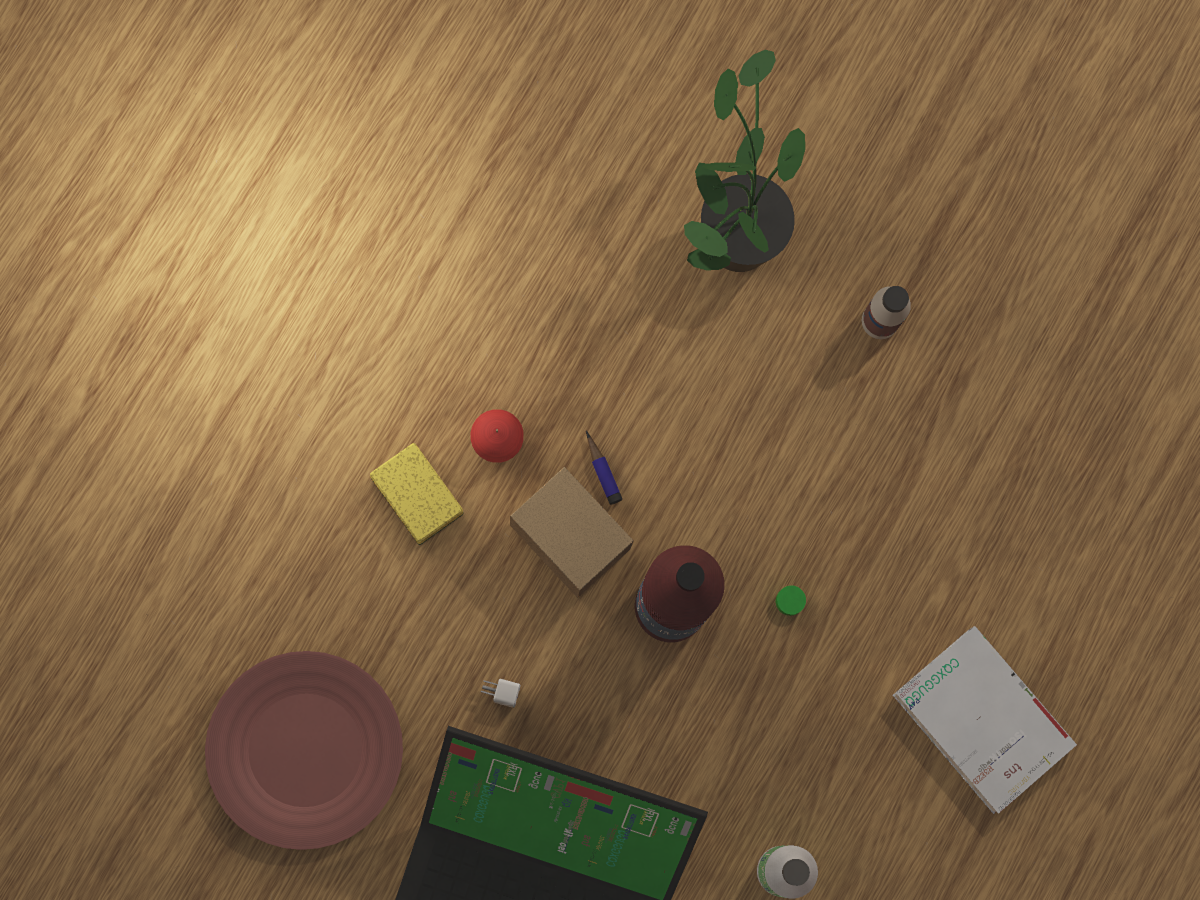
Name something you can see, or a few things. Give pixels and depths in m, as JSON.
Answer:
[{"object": "bottle", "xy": [787, 871], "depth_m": 2.600}, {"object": "sponge", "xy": [416, 493], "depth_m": 2.772}]

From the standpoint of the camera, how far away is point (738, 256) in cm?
276.2

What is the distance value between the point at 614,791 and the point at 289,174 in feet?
2.874

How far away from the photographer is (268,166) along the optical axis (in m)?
2.864

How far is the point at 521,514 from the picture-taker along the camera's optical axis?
271.7 centimetres

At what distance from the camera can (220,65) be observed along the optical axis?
9.461ft

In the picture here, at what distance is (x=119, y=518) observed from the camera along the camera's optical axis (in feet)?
9.123

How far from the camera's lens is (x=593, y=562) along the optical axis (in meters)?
2.711

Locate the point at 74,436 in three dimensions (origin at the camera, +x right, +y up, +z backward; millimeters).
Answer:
(-639, 16, -2796)

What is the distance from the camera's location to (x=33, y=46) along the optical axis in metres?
2.879

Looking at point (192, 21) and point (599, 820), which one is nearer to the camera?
point (599, 820)

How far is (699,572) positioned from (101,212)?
91.5 centimetres

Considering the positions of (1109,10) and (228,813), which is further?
(1109,10)

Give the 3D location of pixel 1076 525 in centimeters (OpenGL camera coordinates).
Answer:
(58.6, -9.3, -282.5)

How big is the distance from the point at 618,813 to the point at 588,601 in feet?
0.947

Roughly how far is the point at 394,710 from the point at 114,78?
867 millimetres

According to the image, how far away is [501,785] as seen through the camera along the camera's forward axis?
8.631 ft
